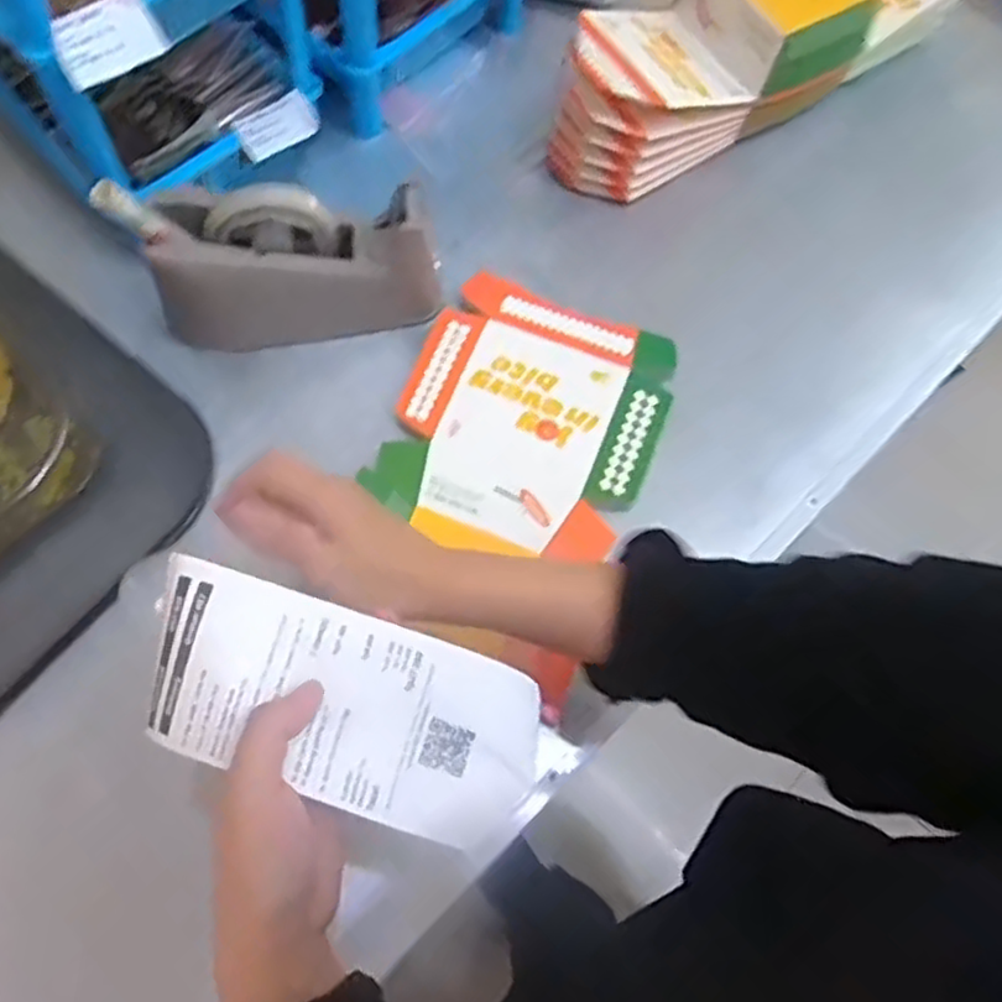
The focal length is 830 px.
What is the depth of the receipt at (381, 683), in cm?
34.9
